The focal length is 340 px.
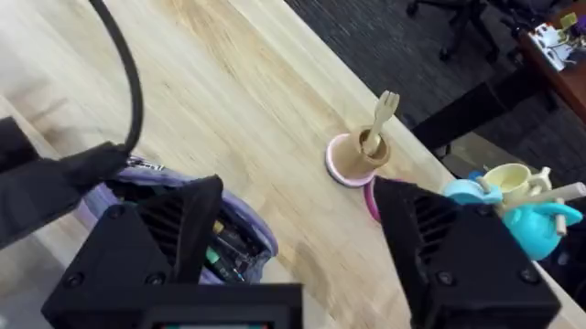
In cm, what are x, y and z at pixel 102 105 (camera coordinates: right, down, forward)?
(-23.1, -6.4, 39.7)

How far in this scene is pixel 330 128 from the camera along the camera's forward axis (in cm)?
50.3

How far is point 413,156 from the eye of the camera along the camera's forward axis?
541mm

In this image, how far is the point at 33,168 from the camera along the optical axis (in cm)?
14.4

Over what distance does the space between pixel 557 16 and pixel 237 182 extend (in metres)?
1.229

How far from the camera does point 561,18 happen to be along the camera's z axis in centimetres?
107.1

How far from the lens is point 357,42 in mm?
1789

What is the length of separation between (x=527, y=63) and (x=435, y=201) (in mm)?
1231

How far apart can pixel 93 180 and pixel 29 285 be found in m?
0.246

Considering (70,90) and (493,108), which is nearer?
(70,90)

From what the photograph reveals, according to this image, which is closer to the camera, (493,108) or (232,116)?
(232,116)

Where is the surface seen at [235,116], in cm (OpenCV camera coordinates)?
(-8.3, -5.8, 45.4)

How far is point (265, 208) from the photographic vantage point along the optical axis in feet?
1.384

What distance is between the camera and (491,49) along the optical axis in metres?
2.211

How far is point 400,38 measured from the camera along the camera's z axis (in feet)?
6.339

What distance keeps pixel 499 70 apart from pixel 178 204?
98.74 inches

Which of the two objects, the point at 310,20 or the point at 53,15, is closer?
the point at 53,15
